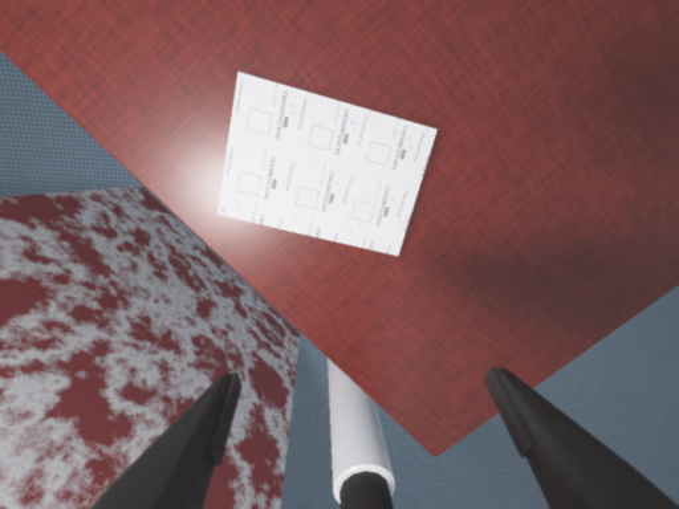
**Sideways, where's the book compared to the fingertips? (in millimetres) Positive means right.**
-21

**The surface at (608,271), left of the hand or right of it?**
right

**Give the lateral move that would center the gripper on the surface at (601,256). (in millimetres) Count right as positive.**
330

**Work out how far the gripper fingertips are from the surface at (349,446). (in millimetres)**
434

**Tell me the distance from the viewpoint to the book. (in millimetres)**
314

